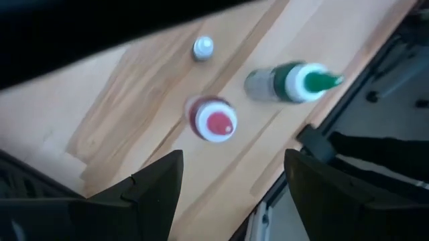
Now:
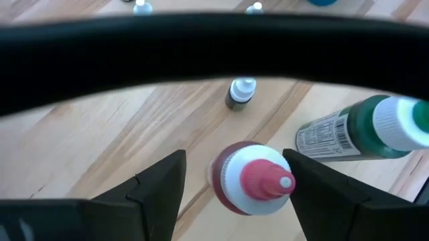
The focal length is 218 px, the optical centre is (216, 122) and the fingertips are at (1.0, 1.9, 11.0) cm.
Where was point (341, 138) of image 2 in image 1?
[269, 89]
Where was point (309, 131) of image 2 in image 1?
[253, 80]
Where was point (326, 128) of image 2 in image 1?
[263, 80]
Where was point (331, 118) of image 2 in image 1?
[266, 73]
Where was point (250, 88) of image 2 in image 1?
[209, 50]
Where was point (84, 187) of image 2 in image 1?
[84, 130]
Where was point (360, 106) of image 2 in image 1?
[281, 70]
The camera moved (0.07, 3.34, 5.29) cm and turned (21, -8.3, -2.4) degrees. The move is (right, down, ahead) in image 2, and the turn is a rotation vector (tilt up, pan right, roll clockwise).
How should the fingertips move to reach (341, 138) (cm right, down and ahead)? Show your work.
Match in image 1: (269, 89)
Lens distortion: small
With the camera's turn undone = (269, 89) rotated by (-21, 8.3, 2.4) degrees = (305, 174)
Disparity in x = 305 - 341 = -36 px
Pixels from centre = 305 - 216 = 89 px
Depth = (focal length · move right - pixels from centre · move ahead) / disparity = (218 · 0.07 - 89 · 5.29) / (-36) = (15.26 - 470.81) / (-36) = -455.55 / (-36) = 12.7 cm
Right of the camera = (x - centre x) · depth / focal length = (341 - 216) · 12.7 / 218 = 7.3 cm
Down from the camera = (y - centre y) · depth / focal length = (138 - 122) · 12.7 / 218 = 0.9 cm
From the fingertips = (right, down, depth) - fingertips = (7.3, 0.9, 12.7) - (1.0, 1.9, 11.0) = (6.3, -1.0, 1.7) cm
If I closed now, would that point be between the fingertips? no
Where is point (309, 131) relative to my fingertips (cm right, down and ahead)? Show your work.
Match in image 1: (253, 80)
Lens distortion: small
With the camera's turn undone = (253, 80) rotated by (-21, 8.3, 2.4) degrees = (287, 163)
Disparity in y = 163 - 131 = 32 px
Pixels from centre = 163 - 122 = 41 px
Depth = (focal length · move down - pixels from centre · move ahead) / disparity = (218 · 3.34 - 41 · 5.29) / 32 = (728.12 - 216.89) / 32 = 511.23 / 32 = 16.0 cm
Right of the camera = (x - centre x) · depth / focal length = (309 - 216) · 16.0 / 218 = 6.8 cm
Down from the camera = (y - centre y) · depth / focal length = (131 - 122) · 16.0 / 218 = 0.7 cm
From the fingertips = (right, down, depth) - fingertips = (6.8, 0.7, 16.0) - (1.0, 1.9, 11.0) = (5.8, -1.2, 5.0) cm
If I closed now, would that point be between the fingertips? no
